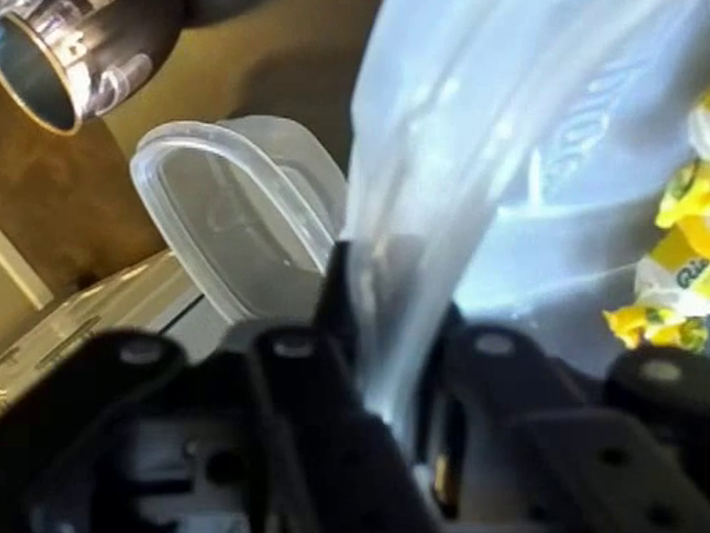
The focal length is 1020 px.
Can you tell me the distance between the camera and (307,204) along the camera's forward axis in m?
0.576

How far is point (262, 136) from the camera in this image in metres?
0.583

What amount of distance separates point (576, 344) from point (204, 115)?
1.595 feet

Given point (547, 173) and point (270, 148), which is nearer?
point (547, 173)

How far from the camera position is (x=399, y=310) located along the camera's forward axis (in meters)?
0.137

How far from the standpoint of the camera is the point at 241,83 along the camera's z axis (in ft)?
1.970

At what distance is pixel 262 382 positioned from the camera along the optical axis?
0.386 feet

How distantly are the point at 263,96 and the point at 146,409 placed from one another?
498 millimetres

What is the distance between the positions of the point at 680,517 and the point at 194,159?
567mm

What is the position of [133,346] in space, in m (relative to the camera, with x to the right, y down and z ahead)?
(-0.027, 0.010, 0.124)

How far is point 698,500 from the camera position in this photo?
0.099 m

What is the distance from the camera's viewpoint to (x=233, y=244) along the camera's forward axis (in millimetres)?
686

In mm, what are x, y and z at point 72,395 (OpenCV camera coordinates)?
(-32, 15, 113)

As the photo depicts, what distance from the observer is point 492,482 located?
0.120 m

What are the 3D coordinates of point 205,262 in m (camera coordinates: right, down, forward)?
(-0.102, -0.003, 0.688)

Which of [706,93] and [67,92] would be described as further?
[67,92]

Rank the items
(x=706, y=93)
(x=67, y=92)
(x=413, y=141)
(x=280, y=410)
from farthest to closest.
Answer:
(x=67, y=92) → (x=706, y=93) → (x=413, y=141) → (x=280, y=410)

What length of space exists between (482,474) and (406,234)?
33 millimetres

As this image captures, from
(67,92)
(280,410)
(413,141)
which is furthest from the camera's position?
(67,92)

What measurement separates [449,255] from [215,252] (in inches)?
22.21

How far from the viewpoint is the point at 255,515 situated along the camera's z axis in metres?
0.120

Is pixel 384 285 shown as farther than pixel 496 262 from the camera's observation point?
No
